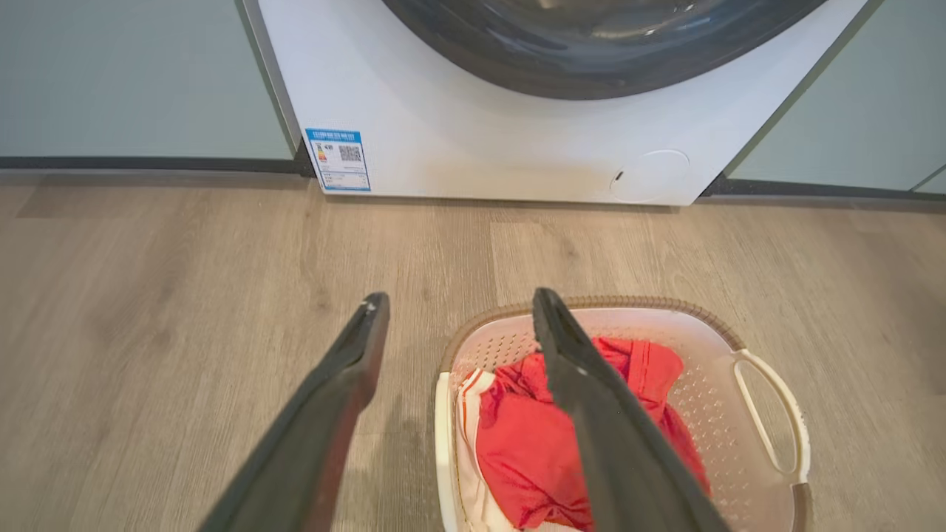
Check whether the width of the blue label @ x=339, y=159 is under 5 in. Yes
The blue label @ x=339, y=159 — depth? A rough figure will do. 19 in
